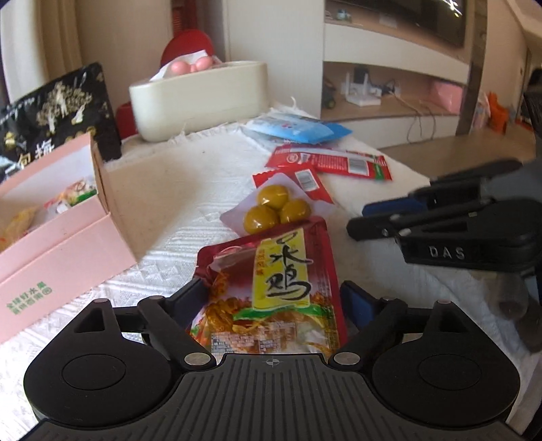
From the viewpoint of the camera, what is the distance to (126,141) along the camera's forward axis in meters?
0.370

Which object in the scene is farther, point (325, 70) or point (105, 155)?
point (325, 70)

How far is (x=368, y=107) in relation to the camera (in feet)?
4.566

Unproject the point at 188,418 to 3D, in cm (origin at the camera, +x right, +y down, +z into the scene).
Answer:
(-1.7, 4.0, 3.9)

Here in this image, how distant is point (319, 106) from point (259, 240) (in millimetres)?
1126

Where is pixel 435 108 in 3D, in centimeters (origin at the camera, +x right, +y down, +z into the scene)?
(134.5, -94.7, 159.9)

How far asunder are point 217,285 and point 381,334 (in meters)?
0.087

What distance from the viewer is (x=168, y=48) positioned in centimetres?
55.6

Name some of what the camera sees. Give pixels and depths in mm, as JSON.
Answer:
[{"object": "open pink box", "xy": [57, 231], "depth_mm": 119}, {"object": "red chicken snack packet", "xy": [271, 288], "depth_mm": 126}]

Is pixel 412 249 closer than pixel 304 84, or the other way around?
pixel 412 249

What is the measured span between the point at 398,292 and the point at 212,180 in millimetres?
206

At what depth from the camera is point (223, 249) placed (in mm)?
147

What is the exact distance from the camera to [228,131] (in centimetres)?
36.6

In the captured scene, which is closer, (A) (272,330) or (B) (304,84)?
(A) (272,330)

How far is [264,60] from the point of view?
858 millimetres

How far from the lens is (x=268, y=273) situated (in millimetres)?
133

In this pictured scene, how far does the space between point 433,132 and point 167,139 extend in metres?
1.994

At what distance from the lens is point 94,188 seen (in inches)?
9.15
